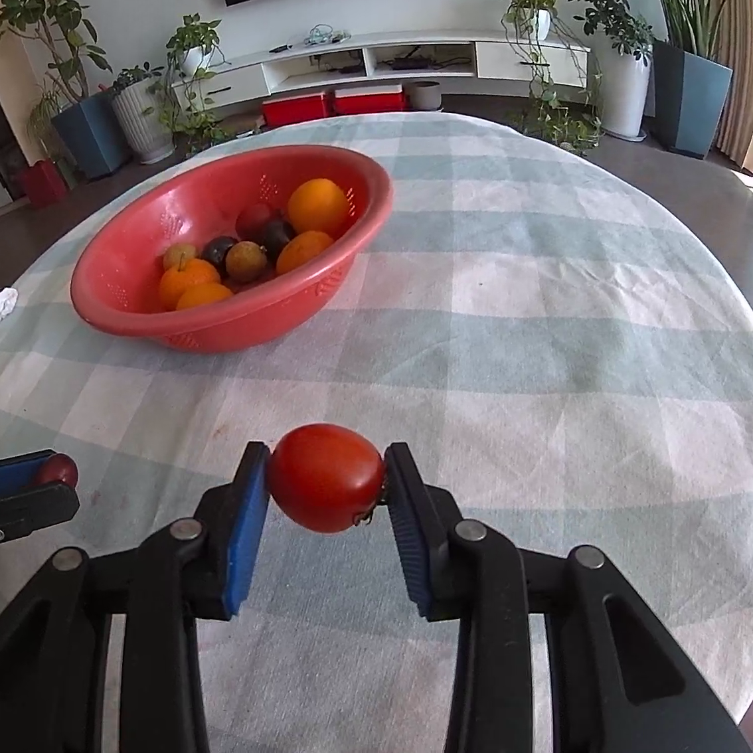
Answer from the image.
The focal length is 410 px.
Would a 7 cm slot accommodate the red tomato at [322, 472] widthwise? Reply YES or NO. YES
How far away does the dark plum-like fruit at [215, 250] sit from the point where this was shot (cm)? Roughly is fine. 26 cm
I need to know which of the red tomato at [322, 472] and the red plastic colander bowl is farther from the camera. the red plastic colander bowl
